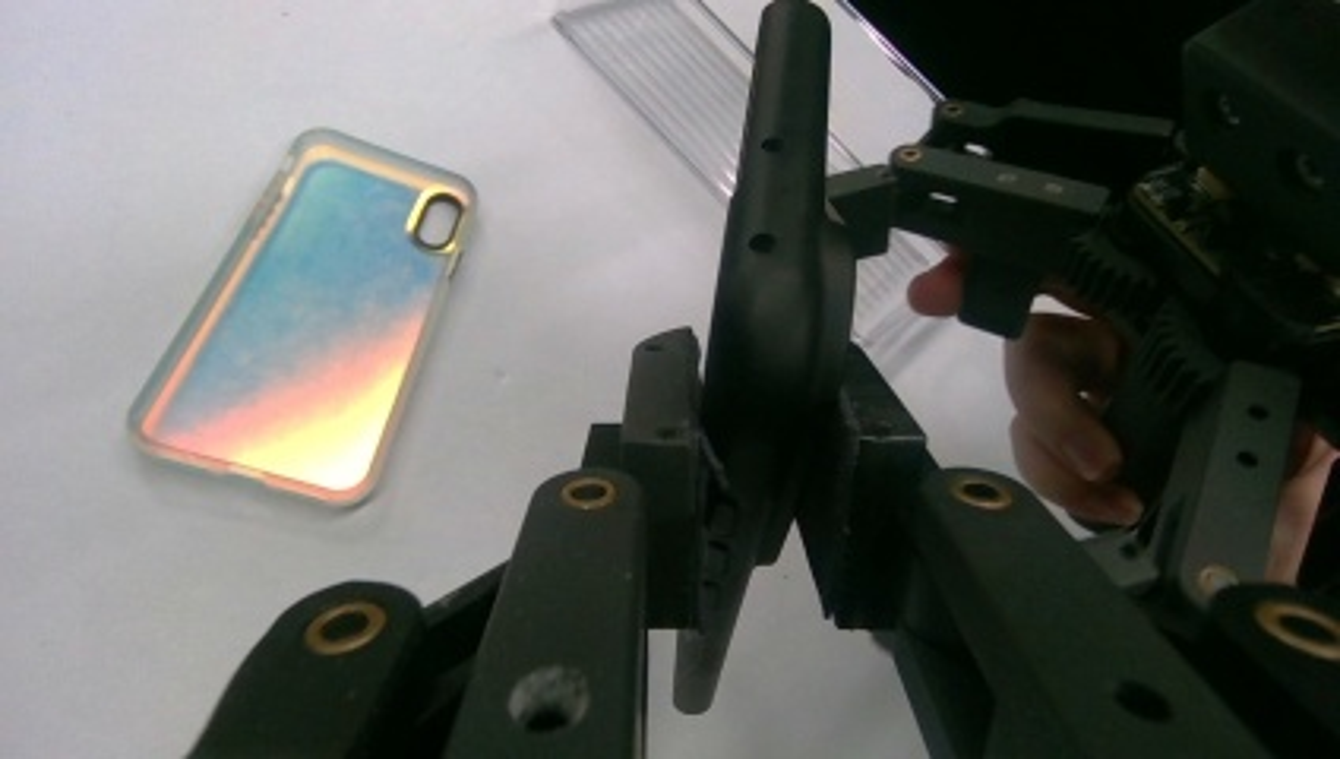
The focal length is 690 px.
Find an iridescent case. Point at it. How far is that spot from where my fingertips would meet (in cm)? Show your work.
Where the fingertips would meet: at (732, 418), depth ≈ 11.2 cm
Iridescent case: at (273, 396), depth ≈ 23.2 cm
Ahead = object depth − fingertip depth = 23.2 − 11.2 = 12.0 cm
Right of the fingertips ≈ -14.5 cm
Down from the fingertips ≈ 0.0 cm
Total distance = √(ahead² + right² + down²) = √(12.0² + (-14.5)² + 0.0²) = 18.8 cm
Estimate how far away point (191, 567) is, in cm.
20.2
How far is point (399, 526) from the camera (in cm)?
22.9
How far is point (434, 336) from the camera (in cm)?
26.5
